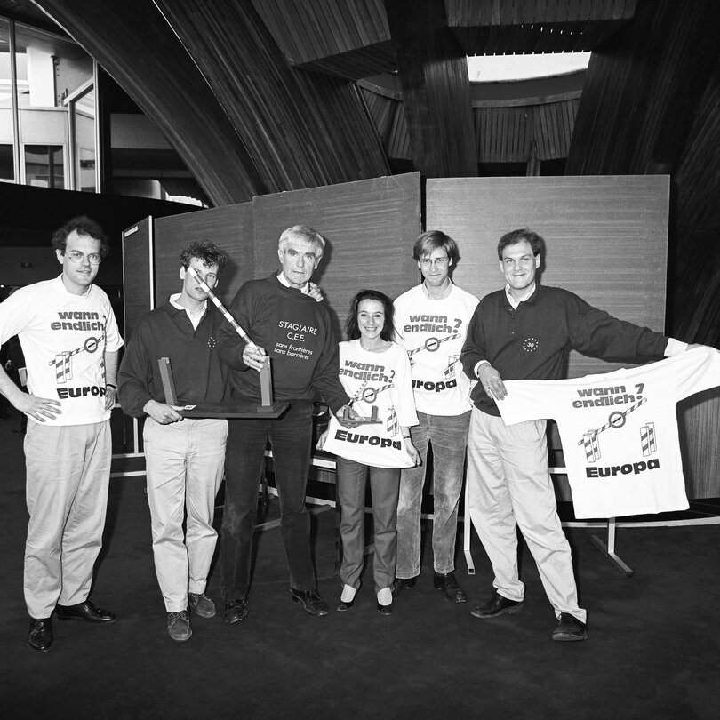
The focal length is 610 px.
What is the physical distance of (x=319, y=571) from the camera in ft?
11.1

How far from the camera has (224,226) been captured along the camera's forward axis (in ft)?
16.7

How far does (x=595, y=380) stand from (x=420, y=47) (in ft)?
13.6

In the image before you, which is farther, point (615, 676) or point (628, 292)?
point (628, 292)

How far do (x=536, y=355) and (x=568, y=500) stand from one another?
2.21 meters

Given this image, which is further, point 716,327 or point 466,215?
point 716,327

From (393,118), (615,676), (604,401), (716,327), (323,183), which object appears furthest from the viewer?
(393,118)

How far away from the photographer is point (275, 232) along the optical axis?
14.8ft

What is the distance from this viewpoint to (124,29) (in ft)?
21.9

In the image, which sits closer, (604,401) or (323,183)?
(604,401)

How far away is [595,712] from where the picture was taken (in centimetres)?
207

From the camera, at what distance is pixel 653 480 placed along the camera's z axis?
8.84ft

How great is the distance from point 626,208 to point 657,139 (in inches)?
68.7

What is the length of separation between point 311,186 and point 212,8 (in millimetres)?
1964

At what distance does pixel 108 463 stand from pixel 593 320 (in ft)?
7.24

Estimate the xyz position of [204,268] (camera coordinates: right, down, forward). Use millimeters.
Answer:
(-659, -391, 2592)

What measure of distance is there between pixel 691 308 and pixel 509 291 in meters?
2.98

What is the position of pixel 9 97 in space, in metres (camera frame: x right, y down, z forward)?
(-5.93, -4.44, 10.32)

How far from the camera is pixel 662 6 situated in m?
4.95

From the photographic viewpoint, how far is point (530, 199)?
12.3ft

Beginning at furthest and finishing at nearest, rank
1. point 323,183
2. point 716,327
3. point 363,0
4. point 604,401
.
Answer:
point 323,183 > point 363,0 > point 716,327 > point 604,401

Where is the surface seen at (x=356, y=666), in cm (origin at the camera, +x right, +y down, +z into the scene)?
(-2, 119, 238)

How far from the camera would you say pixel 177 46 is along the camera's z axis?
6.99 m
